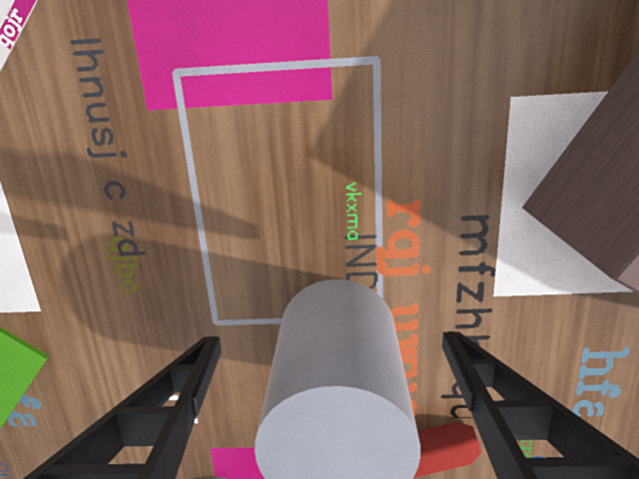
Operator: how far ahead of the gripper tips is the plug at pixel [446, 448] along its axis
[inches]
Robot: About 1.5 inches, forward only.
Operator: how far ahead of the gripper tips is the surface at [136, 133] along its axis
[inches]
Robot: About 2.1 inches, forward only.
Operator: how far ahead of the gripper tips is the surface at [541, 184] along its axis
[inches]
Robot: About 1.8 inches, forward only.
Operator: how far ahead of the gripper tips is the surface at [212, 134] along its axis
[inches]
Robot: About 2.0 inches, forward only.
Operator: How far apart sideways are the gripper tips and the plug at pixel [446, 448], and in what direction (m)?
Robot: 0.050 meters right or so.
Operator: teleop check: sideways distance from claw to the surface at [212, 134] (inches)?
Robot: That's 1.7 inches left.
